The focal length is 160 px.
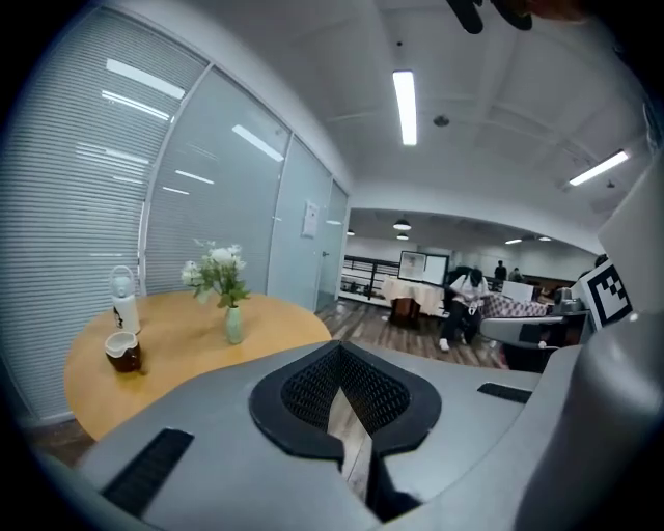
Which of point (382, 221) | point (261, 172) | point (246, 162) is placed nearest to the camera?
point (246, 162)

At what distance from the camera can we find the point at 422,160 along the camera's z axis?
107.97 inches

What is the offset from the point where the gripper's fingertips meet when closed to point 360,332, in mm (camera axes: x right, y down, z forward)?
(331, 885, 1931)

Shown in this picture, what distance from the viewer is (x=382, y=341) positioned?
6.019ft

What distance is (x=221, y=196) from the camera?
96.7 cm

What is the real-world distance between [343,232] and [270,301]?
273.6cm

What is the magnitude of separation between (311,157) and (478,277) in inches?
113.77

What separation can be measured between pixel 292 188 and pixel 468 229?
14.241ft

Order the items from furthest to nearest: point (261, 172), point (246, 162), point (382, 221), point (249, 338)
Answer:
point (382, 221) → point (261, 172) → point (246, 162) → point (249, 338)

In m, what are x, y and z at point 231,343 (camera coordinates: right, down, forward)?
(-0.337, 0.259, 0.423)

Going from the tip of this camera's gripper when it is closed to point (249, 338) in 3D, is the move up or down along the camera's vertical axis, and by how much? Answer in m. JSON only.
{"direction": "down", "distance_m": 0.205}

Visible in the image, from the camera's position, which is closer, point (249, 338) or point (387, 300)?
point (249, 338)

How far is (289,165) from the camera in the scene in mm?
1567

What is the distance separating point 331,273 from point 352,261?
147.6 cm

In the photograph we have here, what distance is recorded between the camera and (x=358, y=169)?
11.055 feet

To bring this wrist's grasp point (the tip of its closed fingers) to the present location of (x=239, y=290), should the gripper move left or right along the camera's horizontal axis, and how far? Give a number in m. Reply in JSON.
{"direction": "left", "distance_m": 0.310}

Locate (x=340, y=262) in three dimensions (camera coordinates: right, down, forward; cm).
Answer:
(10.9, -2.9, 341.8)

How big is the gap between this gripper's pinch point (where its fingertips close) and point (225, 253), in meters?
0.42

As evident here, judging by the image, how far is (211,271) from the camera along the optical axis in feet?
1.25

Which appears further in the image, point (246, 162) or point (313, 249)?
point (313, 249)

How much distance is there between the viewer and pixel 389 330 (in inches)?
85.49

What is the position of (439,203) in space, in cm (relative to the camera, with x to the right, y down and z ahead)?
(206.1, -120.7, 268.6)

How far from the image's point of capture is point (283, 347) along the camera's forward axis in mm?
467

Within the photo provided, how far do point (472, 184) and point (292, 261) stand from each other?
369.1 cm

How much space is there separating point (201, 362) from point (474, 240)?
5030 millimetres

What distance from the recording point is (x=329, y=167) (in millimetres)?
2334
